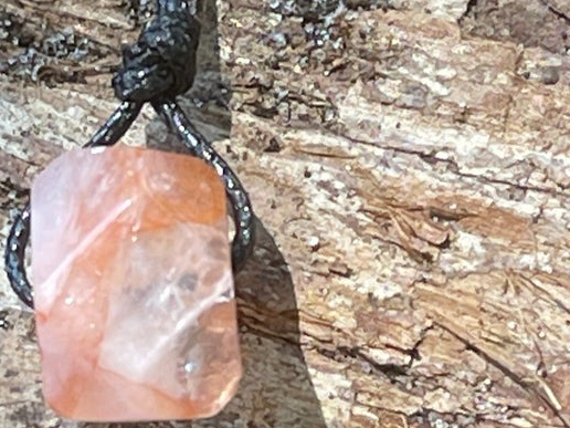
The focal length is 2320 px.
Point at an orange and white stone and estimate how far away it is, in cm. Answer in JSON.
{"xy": [133, 286], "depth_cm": 15.1}
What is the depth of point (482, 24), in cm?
15.8
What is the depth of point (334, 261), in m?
0.15
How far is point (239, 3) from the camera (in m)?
0.16
